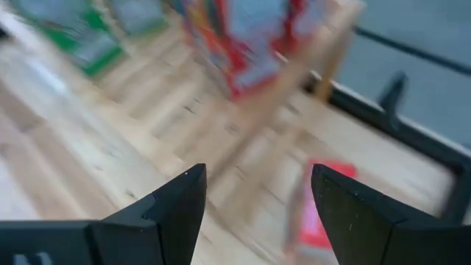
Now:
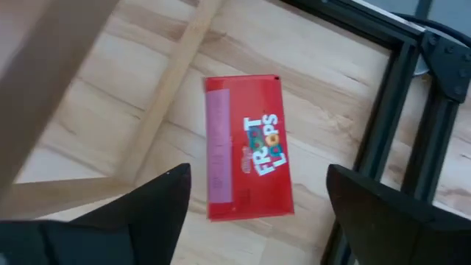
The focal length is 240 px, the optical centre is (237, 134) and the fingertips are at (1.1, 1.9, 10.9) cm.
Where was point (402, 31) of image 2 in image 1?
[465, 159]
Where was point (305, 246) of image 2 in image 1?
out of view
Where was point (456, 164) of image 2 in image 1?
out of view
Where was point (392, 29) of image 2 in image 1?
[459, 158]
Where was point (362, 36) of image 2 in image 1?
[426, 157]
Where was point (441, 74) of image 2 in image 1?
out of view
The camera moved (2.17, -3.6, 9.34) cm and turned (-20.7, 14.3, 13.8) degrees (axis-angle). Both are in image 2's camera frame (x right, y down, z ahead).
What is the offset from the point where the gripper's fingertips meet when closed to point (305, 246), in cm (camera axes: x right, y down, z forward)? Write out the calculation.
Match in image 1: out of view, so can't triangulate
Depth ≈ 22.2 cm
Right of the camera = (x - centre x) × depth / focal length = (305 - 237) × 22.2 / 240 = 6.3 cm
Down from the camera = (y - centre y) × depth / focal length = (246 - 134) × 22.2 / 240 = 10.4 cm
Offset = (right, down, depth) - fingertips = (6.3, 10.4, 22.2) - (1.1, 1.9, 10.9) = (5.2, 8.5, 11.3) cm
Between the fingers? no
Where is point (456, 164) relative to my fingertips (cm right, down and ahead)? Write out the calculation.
Match in image 1: out of view, so can't triangulate
Depth ≈ 23.8 cm
Right of the camera ≈ 22.0 cm
Down from the camera ≈ 3.1 cm
Offset = (right, down, depth) - fingertips = (22.0, 3.1, 23.8) - (1.1, 1.9, 10.9) = (20.9, 1.2, 12.9) cm
Between the fingers? no
